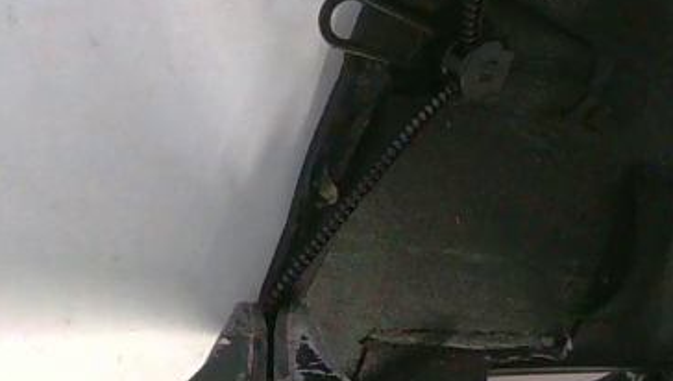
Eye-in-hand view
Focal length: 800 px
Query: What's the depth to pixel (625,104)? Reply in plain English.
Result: Along the camera's viewing axis, pixel (625,104) is 0.171 m out.
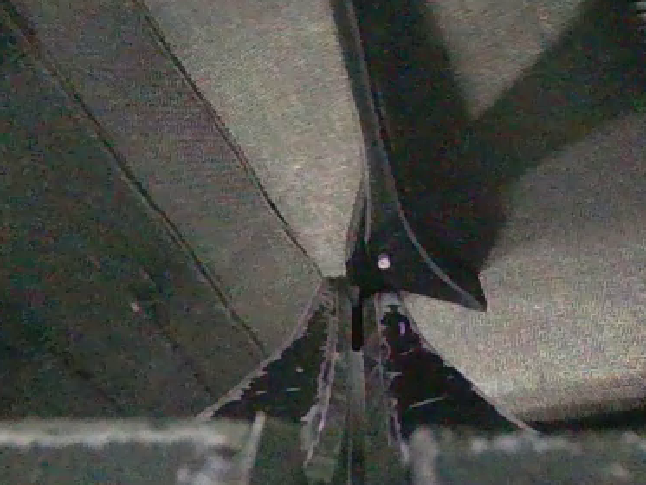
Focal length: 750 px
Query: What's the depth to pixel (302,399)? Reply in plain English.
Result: Along the camera's viewing axis, pixel (302,399) is 0.085 m out.
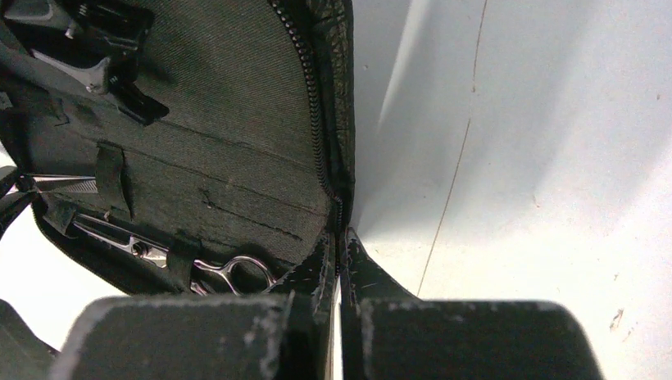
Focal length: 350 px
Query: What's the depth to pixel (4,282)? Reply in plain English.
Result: Along the camera's viewing axis, pixel (4,282) is 0.297 m out.
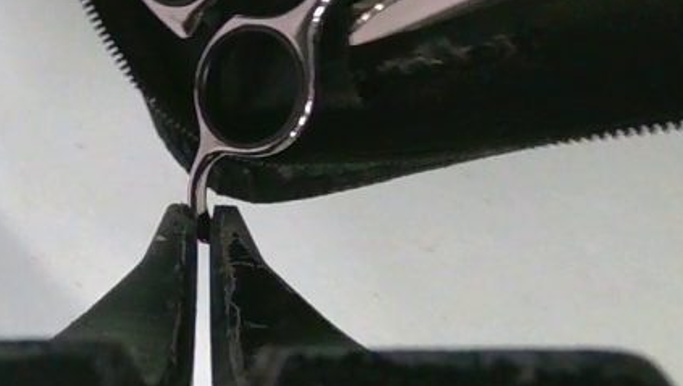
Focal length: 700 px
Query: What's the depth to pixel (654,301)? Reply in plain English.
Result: Along the camera's viewing axis, pixel (654,301) is 0.169 m out.
